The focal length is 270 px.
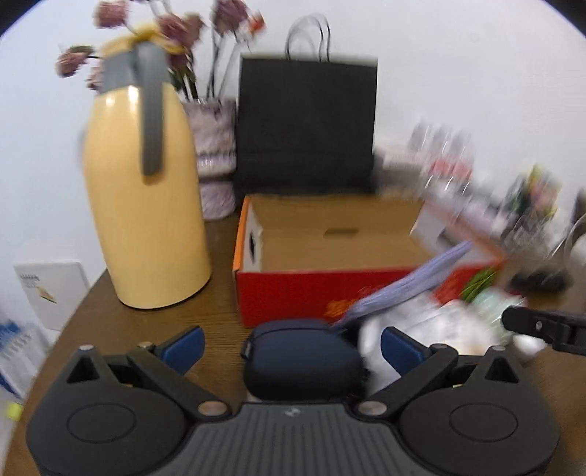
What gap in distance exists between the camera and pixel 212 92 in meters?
0.398

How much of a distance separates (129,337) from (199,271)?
11.7 centimetres

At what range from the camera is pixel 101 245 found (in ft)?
0.862

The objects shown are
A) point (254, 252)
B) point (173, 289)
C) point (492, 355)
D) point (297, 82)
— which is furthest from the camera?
point (297, 82)

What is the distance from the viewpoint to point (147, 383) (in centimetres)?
7.3

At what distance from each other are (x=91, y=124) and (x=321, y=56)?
1.565 feet

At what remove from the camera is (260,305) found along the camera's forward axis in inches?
10.37

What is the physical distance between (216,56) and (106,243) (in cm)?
34.3

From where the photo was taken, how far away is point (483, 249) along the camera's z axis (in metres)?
0.303

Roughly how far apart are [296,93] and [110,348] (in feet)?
1.558

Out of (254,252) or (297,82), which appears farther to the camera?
(297,82)

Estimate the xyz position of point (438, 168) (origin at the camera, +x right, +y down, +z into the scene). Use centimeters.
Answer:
(34.2, -22.1, 55.0)

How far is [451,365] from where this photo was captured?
79 millimetres

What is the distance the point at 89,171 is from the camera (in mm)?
209

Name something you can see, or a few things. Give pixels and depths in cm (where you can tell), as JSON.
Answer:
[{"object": "black paper bag", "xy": [306, 124], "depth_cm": 44.6}, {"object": "dark pouch", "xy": [301, 360]}, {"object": "yellow thermos jug", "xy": [146, 204], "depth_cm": 23.5}]

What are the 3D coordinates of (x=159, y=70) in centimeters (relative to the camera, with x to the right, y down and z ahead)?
(-10.9, -15.7, 16.1)

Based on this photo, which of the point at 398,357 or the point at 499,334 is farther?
the point at 499,334

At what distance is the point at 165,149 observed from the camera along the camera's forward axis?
225mm
